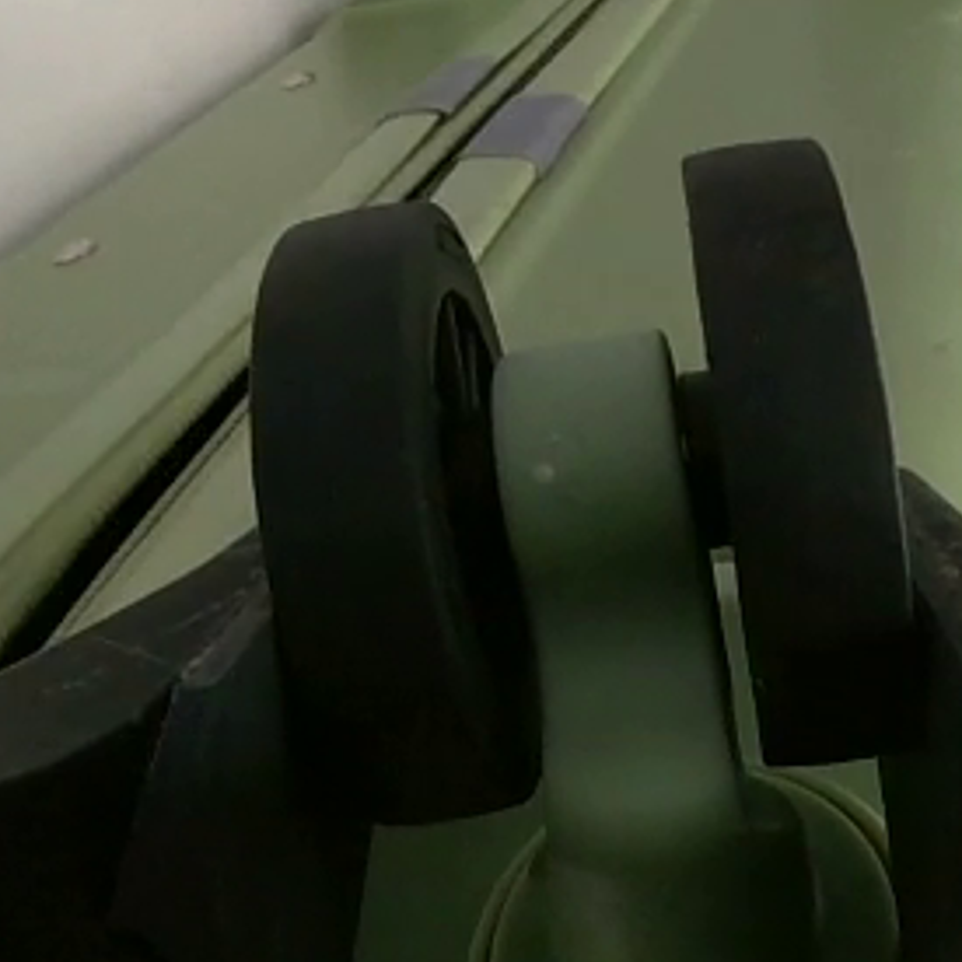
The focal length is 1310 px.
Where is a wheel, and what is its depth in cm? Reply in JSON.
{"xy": [404, 631], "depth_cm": 9.8}
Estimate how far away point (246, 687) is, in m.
0.090
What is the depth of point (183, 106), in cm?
36.4
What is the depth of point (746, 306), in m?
0.103
